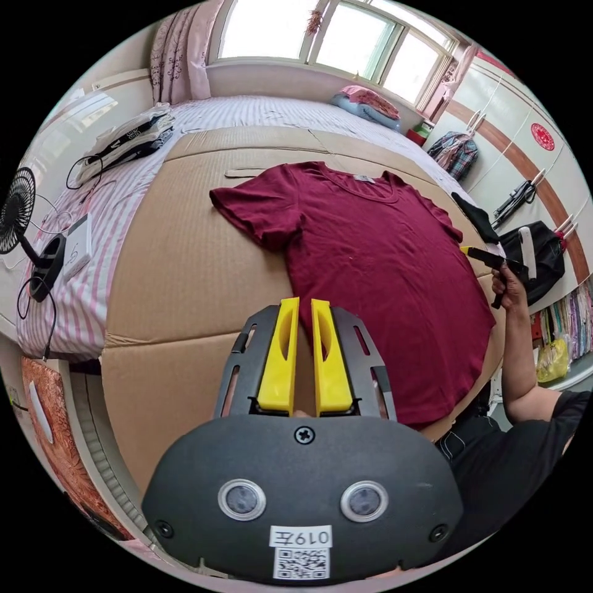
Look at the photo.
Tell me the distance from the viewpoint to the surface at (198, 158).
Around 38.4 cm.
How far is it from the surface at (172, 267) over to the surface at (374, 317)?
Around 34.7 cm.
Compute the depth of the surface at (172, 267) in camera coordinates.
Around 24.2 cm.
